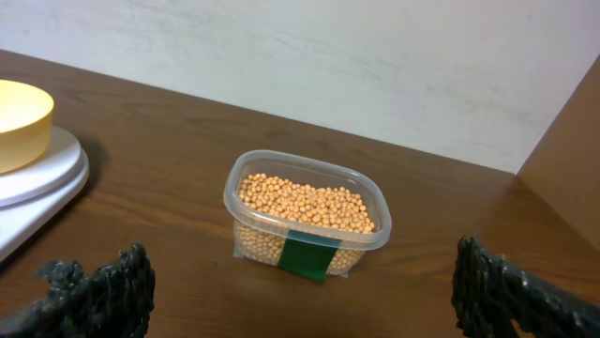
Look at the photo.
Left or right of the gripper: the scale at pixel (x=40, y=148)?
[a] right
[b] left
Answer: [b]
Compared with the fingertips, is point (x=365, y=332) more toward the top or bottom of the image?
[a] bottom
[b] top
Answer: [a]
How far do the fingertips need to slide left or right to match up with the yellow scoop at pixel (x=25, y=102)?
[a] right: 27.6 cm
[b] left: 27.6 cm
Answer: [b]
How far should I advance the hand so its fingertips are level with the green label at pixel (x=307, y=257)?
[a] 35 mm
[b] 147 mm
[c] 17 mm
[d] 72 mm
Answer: [b]
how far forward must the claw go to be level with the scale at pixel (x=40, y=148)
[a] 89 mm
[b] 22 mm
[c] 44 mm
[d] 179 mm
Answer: [d]
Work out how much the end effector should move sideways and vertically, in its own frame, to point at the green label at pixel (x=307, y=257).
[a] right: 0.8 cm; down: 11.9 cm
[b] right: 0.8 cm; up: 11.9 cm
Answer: [a]
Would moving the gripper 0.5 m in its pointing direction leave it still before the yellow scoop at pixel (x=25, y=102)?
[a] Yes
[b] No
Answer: [b]
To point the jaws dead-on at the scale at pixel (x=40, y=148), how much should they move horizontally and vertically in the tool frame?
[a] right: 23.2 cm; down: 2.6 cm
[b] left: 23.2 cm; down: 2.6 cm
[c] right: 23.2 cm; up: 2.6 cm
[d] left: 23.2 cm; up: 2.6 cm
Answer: [b]
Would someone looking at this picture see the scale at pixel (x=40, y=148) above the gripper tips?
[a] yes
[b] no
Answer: [a]
